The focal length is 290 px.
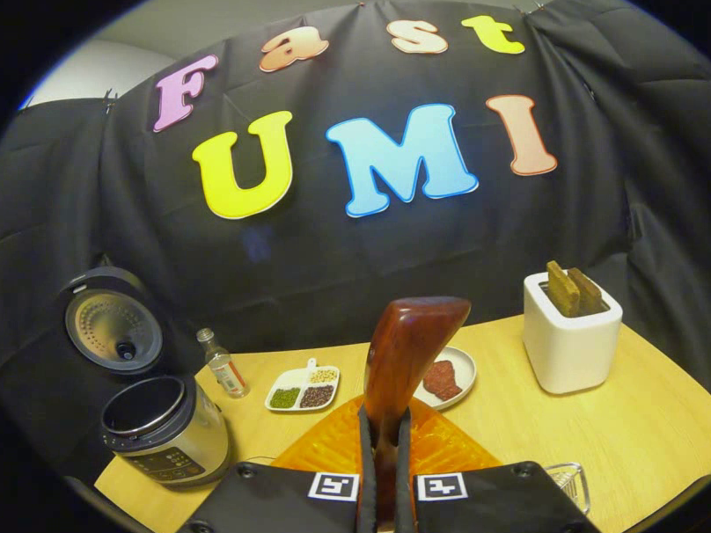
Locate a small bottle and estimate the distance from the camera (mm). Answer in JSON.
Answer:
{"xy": [223, 376], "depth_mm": 549}

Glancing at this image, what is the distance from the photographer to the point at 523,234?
718 millimetres

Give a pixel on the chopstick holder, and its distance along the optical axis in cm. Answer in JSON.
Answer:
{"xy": [570, 343], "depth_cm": 29.9}

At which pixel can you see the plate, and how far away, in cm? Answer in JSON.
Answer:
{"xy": [467, 373], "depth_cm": 46.2}

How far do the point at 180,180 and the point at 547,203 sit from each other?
1.146 meters

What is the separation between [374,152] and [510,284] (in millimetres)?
583

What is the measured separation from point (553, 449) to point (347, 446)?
1.214 feet

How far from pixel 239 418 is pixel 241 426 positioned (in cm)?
3.3

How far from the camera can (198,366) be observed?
2.814 ft

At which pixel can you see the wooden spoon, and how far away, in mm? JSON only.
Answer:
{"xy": [406, 351], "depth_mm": 89}

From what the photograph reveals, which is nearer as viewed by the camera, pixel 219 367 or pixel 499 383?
pixel 499 383

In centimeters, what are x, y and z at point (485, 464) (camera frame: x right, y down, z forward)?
(4.2, 7.8, 6.6)

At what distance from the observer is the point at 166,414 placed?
0.285 meters

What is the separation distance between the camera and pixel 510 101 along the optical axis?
63.8 cm

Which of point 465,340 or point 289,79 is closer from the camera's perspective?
point 465,340

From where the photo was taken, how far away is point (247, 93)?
69.7 cm

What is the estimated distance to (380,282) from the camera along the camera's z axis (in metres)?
0.780

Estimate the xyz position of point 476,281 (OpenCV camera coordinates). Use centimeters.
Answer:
(34.4, 4.6, 75.8)

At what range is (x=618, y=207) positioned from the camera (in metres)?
0.589

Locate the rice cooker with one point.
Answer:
(166, 431)

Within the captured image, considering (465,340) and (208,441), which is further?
(465,340)

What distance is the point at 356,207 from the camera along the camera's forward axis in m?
0.744
